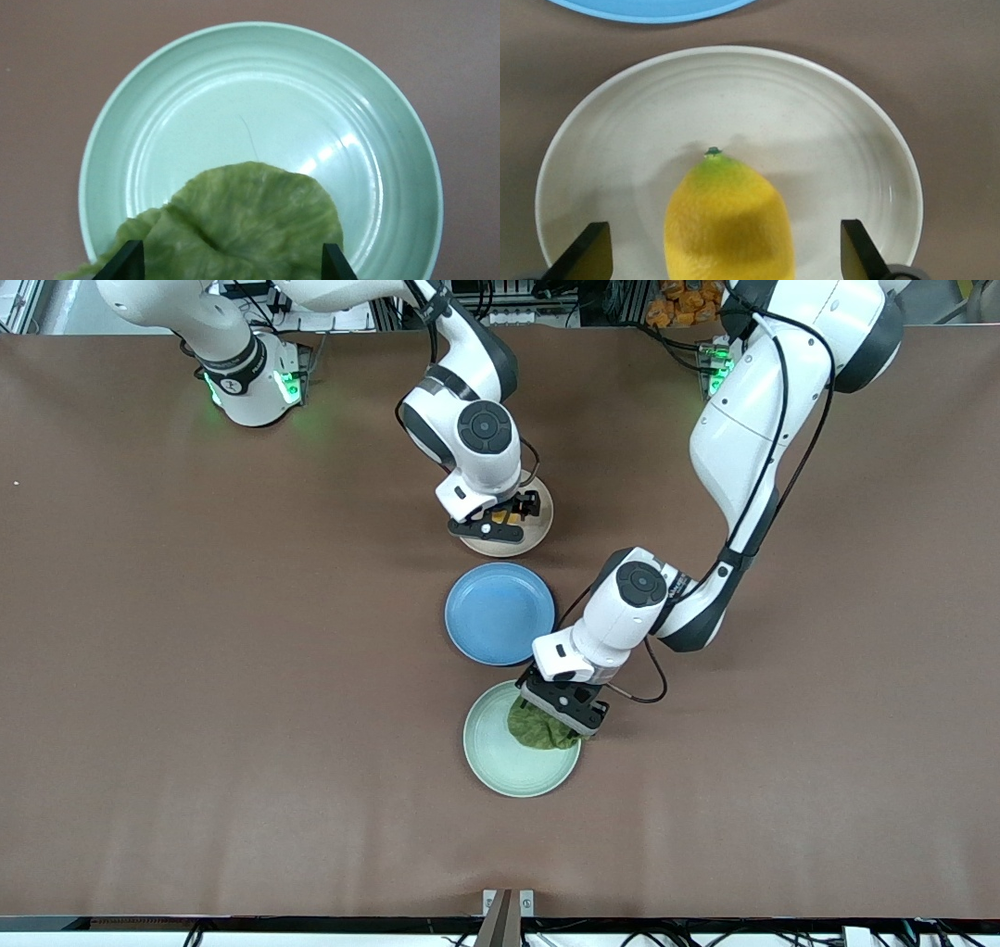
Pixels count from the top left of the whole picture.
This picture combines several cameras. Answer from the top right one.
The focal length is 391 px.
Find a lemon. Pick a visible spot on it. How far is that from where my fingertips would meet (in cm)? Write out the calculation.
Where the fingertips would meet: at (727, 226), depth ≈ 16.4 cm
Lemon: at (728, 239), depth ≈ 16.1 cm
Ahead = object depth - fingertip depth = 16.1 - 16.4 = -0.3 cm
Right of the fingertips ≈ 0.1 cm
Down from the fingertips ≈ 0.5 cm
Distance = √(ahead² + right² + down²) = √((-0.3)² + 0.1² + 0.5²) = 0.6 cm
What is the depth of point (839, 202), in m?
0.20
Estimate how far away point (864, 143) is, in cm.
18.3
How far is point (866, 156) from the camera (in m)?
0.19
